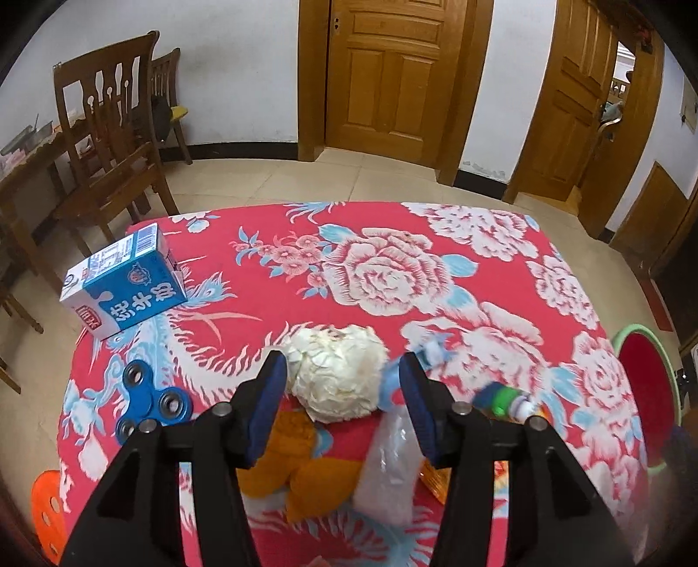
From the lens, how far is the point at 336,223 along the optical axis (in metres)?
0.28

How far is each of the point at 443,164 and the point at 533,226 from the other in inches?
52.87

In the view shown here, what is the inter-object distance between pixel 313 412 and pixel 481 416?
91mm

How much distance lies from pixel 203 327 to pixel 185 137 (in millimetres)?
2042

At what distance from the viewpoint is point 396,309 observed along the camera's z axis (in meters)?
0.21

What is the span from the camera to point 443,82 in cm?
115.5

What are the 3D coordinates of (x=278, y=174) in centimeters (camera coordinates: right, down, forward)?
(-40.2, -67.8, 146.0)

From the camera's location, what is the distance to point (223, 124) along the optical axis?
1413 mm

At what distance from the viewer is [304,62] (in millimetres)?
1057

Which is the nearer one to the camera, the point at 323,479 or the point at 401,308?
the point at 323,479

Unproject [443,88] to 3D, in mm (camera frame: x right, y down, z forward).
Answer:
(581, -1188, 1184)

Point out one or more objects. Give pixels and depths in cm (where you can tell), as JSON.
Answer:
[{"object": "crumpled white paper ball", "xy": [338, 377], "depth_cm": 12.7}, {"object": "red flowered tablecloth", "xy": [392, 270], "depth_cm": 23.7}, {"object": "small green-capped bottle", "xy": [506, 399], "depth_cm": 13.6}, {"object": "blue fidget spinner", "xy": [152, 401], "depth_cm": 13.8}, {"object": "blue milk carton", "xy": [126, 278], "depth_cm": 15.3}, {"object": "clear plastic bag", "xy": [388, 462]}]

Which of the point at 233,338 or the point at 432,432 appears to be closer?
the point at 432,432

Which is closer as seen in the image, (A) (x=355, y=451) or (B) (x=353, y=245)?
(A) (x=355, y=451)

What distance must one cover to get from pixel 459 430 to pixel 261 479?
0.351 ft

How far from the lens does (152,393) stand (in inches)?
5.60

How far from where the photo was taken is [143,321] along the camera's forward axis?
0.612 feet

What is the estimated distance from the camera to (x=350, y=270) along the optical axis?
235 mm
